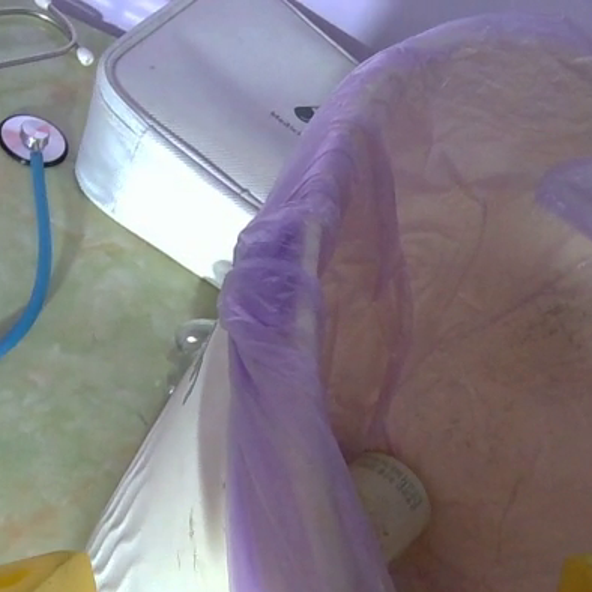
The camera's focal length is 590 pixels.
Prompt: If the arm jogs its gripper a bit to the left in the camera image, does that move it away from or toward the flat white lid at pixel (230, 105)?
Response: Toward.

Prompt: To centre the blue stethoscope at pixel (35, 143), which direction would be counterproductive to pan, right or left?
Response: Right.

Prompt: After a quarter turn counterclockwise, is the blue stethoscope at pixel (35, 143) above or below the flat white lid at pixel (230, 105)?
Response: Below.

